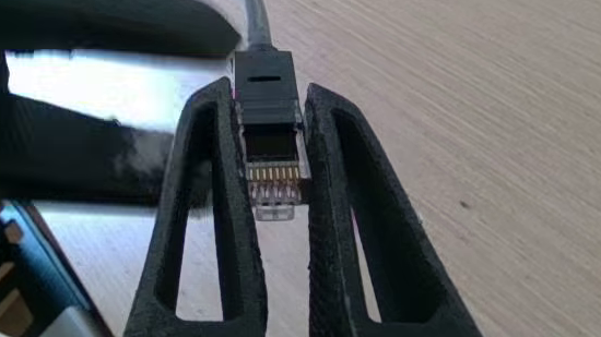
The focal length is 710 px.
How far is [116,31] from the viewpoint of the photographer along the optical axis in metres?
0.141

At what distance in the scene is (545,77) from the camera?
17.16 inches

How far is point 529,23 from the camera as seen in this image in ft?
1.488

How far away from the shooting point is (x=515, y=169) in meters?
0.423

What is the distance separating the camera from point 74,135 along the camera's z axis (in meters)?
0.164

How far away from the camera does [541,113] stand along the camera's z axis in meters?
0.428

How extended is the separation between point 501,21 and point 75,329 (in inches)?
15.78

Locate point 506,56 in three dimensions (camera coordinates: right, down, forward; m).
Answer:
(0.123, -0.070, 0.452)

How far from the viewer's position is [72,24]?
0.454 ft

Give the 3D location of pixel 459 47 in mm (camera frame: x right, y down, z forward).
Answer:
(99, -79, 471)

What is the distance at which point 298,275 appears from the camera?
453mm

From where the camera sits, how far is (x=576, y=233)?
393mm

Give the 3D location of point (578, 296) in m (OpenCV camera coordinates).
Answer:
(0.137, 0.063, 0.382)
